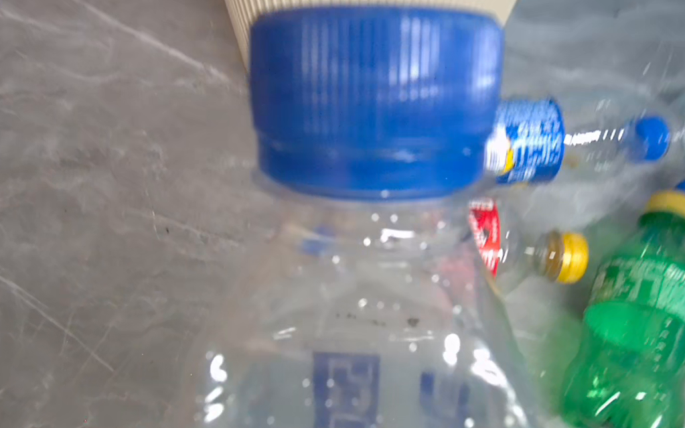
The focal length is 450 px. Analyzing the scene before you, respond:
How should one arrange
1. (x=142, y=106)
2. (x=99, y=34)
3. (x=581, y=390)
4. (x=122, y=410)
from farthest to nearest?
(x=99, y=34) → (x=142, y=106) → (x=122, y=410) → (x=581, y=390)

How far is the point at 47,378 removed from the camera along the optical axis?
0.929 feet

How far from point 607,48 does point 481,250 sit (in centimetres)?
26.6

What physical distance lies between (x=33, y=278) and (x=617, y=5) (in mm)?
529

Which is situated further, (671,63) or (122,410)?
(671,63)

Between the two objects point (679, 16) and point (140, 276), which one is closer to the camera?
point (140, 276)

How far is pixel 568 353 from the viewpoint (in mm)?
288

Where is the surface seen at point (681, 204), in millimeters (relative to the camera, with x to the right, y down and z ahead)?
(221, -5, 286)

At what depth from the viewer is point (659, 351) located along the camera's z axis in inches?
9.19

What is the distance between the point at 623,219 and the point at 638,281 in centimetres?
9.4

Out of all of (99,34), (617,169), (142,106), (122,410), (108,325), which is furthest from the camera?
(99,34)

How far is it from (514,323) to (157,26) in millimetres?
369

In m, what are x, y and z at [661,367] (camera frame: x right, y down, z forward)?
(0.173, 0.078, 0.230)

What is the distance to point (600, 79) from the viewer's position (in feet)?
1.279

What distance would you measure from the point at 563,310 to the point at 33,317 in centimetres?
35.6

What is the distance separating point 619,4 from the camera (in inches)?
16.93

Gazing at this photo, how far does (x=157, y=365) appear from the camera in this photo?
28.6cm

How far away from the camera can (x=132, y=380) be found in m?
0.282

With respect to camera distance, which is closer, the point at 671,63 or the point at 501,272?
the point at 501,272

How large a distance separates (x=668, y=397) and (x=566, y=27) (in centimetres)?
31.3

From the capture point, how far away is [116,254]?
0.320 m

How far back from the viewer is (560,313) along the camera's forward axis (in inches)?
11.83

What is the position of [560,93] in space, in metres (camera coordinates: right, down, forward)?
(0.184, -0.093, 0.384)
